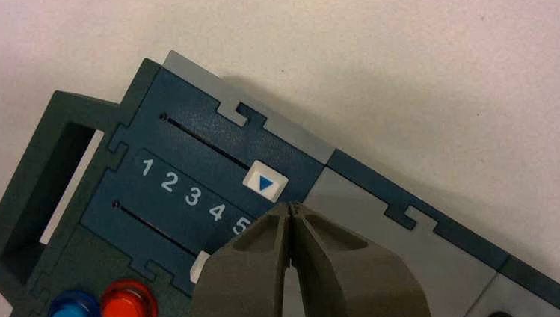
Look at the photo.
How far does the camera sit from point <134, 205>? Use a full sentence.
Seen from the camera, point <134, 205> lies at a depth of 16.7cm.
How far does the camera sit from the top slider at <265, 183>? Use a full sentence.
Seen from the camera, the top slider at <265, 183> lies at a depth of 14.6cm.
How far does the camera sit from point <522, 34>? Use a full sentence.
Seen from the camera, point <522, 34> lies at a depth of 22.3cm.
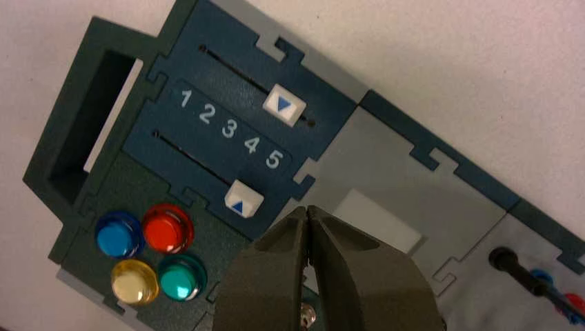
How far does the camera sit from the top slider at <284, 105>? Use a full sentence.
Seen from the camera, the top slider at <284, 105> lies at a depth of 14.1cm.
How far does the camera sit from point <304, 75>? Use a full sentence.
Seen from the camera, point <304, 75> lies at a depth of 14.9cm.
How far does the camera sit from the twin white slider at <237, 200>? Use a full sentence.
Seen from the camera, the twin white slider at <237, 200> lies at a depth of 15.3cm.
